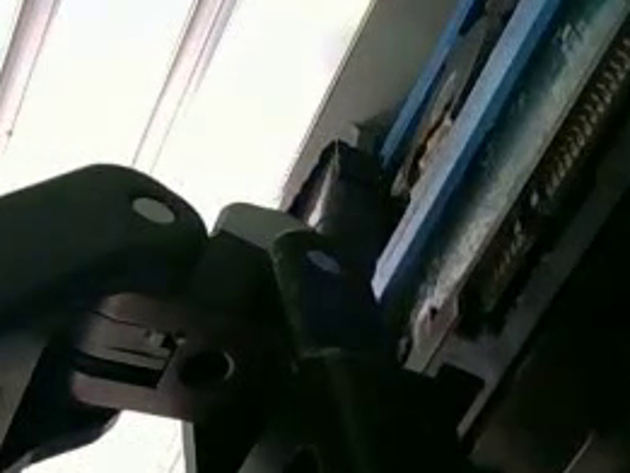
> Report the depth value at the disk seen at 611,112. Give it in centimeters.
About 9.4 cm.
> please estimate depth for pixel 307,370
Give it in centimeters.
About 9.4 cm.
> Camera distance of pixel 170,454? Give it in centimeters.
About 31.2 cm.
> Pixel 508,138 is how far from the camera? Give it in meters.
About 0.129 m.
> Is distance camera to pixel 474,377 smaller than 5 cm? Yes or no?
No.
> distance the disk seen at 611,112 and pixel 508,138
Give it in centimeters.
About 3.5 cm.
